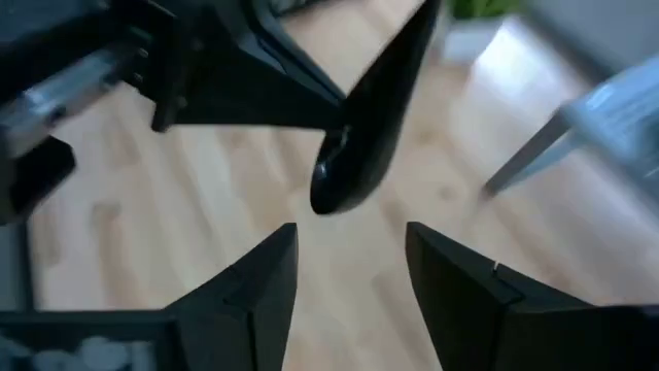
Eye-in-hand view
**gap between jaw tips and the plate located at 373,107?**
1.9 inches

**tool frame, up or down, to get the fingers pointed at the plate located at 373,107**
up

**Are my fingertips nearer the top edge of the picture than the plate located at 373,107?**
no

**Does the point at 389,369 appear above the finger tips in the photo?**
no

